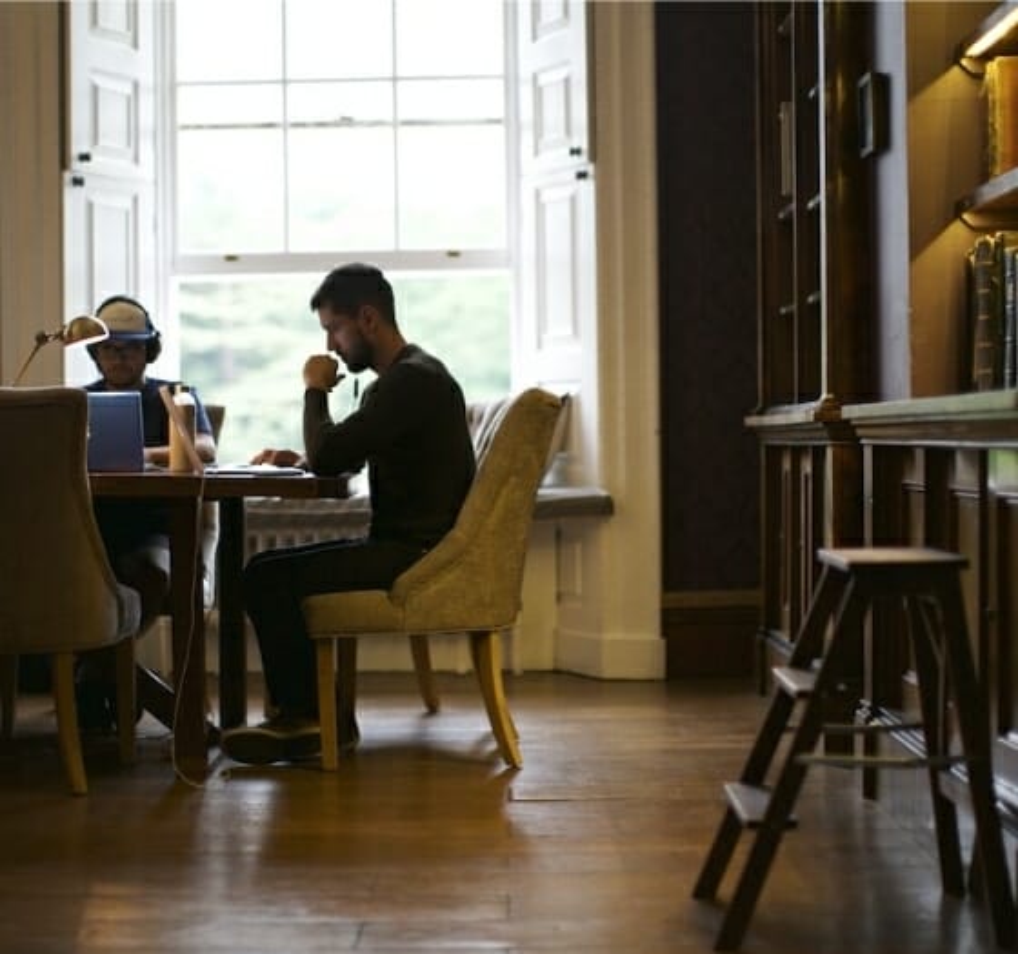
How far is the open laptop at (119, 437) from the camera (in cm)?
414.1
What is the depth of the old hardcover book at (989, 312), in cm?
375.0
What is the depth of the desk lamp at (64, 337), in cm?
412.5
